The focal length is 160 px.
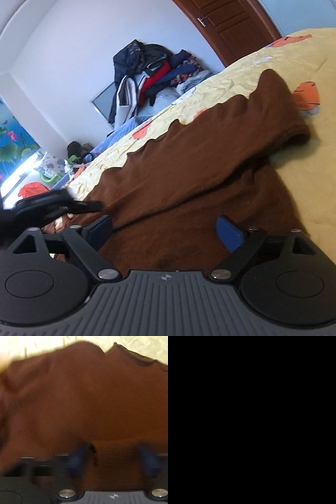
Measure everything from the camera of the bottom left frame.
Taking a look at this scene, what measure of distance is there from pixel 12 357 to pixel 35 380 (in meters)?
0.083

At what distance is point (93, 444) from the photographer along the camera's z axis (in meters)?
0.146

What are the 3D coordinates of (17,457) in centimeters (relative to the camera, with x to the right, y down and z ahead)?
(-6.5, 3.6, 13.9)

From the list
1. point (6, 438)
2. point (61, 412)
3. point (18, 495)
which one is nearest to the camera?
point (18, 495)

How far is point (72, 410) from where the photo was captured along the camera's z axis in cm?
17.8

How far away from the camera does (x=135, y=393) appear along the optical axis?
21.3 centimetres

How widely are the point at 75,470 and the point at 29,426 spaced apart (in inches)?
3.74

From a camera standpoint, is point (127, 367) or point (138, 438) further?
point (127, 367)

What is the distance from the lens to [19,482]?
6.8cm

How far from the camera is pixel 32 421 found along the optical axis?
163mm

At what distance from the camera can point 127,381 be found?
225mm

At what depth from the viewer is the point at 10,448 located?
14.2cm

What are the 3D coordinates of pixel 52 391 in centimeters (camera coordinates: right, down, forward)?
(-3.9, -3.4, 18.9)

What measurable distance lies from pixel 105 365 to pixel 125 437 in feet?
0.415

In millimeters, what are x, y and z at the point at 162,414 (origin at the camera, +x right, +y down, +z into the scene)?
(108, -7, 198)

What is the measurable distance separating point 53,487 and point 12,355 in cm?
23.5

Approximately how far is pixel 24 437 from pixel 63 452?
1.65 inches

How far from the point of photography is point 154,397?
21.5cm

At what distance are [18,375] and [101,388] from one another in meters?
0.113

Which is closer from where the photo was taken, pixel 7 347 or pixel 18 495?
pixel 18 495

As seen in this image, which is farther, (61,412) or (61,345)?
(61,345)

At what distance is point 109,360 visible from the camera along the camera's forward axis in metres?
0.250

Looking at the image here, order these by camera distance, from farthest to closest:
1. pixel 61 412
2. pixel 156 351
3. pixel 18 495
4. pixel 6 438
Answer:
1. pixel 156 351
2. pixel 61 412
3. pixel 6 438
4. pixel 18 495
